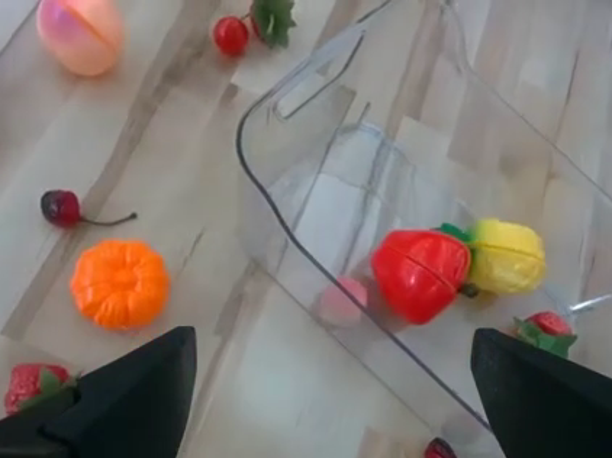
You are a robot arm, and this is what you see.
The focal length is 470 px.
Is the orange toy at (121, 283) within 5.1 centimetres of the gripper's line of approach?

No

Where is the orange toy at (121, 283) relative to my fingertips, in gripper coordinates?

Left by 10.3 centimetres / down by 3.9 centimetres / forward by 13.5 centimetres

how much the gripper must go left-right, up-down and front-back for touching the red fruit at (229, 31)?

Left by 5.8 centimetres / up by 10.0 centimetres / forward by 28.0 centimetres

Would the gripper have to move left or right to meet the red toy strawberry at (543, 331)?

Right

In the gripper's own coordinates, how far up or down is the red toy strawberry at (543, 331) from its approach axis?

Down by 9.1 centimetres

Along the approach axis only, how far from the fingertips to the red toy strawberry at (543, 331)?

~18.1 centimetres

